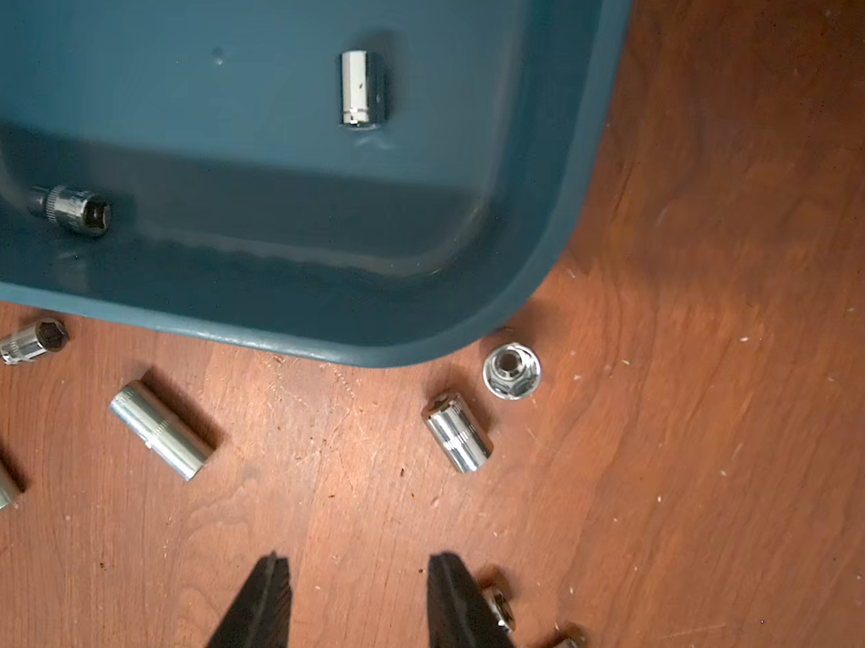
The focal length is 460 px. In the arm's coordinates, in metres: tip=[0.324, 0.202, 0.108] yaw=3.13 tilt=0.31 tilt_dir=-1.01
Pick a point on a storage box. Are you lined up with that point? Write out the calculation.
Storage box: at (578, 136)
Spot straight below the gripper: (410, 408)
Error right in the image: about 0.040 m
Error up in the image: about 0.086 m
Image right, in the arm's axes = (cos(yaw), sin(yaw)) = (cos(3.13), sin(3.13)) = (-1.000, 0.012)
Image up, in the arm's axes = (-sin(yaw), cos(yaw)) = (-0.012, -1.000)
Move = error right * image right + error up * image up = 0.040 * (-1.000, 0.012) + 0.086 * (-0.012, -1.000) = (-0.041, -0.086) m
Goal = tip + move = (0.324, 0.202) + (-0.041, -0.086) = (0.283, 0.116) m
Length of the move = sqrt((-0.041)^2 + (-0.086)^2) = 0.095 m
Lined up (within 0.02 m)? 0.095 >= 0.02, so no
